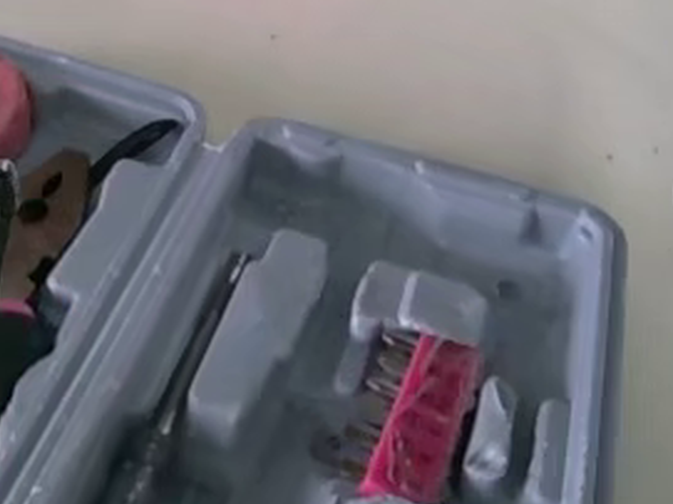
The spot at (314,50) vs the spot at (602,242): is the first one farther from the camera?

yes

How far is the spot at (247,266) from me, looking through this camera? (in cm) Tell me briefly.

Somewhere near 25.2 cm.

Determine whether the spot at (93,259) or the spot at (301,187) is closer to the camera. Tell me briefly.

The spot at (93,259), I think.

Distance of the spot at (490,311) from the lens? (in cm) Tell me briefly.

26.4 cm or so.

what depth is the spot at (361,227) at
(in cm) Tell me briefly.

Close to 28.1 cm.

